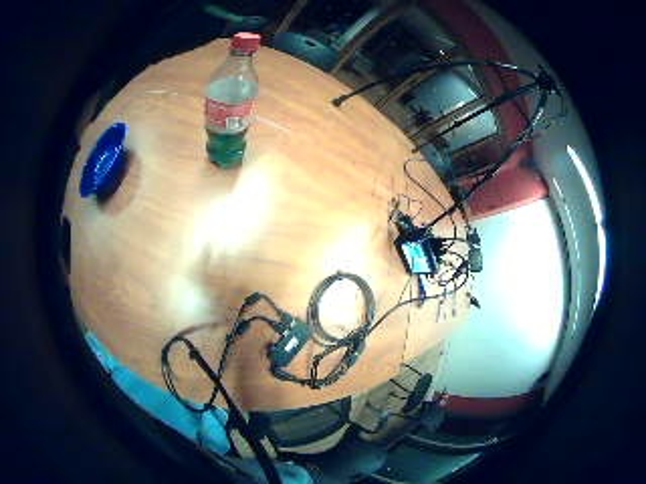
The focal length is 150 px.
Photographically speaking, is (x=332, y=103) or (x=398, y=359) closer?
(x=398, y=359)

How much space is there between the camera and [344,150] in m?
0.418

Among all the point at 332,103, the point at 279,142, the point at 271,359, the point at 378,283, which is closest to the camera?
the point at 271,359

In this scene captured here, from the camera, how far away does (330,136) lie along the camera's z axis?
0.403m

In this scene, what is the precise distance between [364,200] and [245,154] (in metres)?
0.312

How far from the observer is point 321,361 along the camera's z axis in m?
0.245

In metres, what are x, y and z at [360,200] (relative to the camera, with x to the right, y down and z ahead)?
(0.087, -0.087, 0.399)

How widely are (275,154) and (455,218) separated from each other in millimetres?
1121

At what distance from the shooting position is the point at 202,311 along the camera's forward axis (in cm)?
17.0

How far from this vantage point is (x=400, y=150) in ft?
2.069

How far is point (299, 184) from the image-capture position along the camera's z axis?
314mm

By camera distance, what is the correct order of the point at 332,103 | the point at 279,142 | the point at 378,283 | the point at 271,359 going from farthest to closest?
1. the point at 332,103
2. the point at 378,283
3. the point at 279,142
4. the point at 271,359

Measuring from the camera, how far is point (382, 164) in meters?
0.505

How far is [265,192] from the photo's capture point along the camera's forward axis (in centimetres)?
27.1

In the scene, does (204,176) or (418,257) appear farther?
(418,257)

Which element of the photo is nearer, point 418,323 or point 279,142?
point 279,142

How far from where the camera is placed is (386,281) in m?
0.388

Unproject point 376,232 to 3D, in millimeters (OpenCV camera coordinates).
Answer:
(132, 0, 403)

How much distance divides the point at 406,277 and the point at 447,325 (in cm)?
50.0

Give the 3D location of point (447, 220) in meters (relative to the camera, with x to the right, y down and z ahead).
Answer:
(0.702, -0.072, 0.750)

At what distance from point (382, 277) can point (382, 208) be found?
0.201m

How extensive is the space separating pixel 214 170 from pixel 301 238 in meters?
0.211

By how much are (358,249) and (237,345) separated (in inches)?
12.38
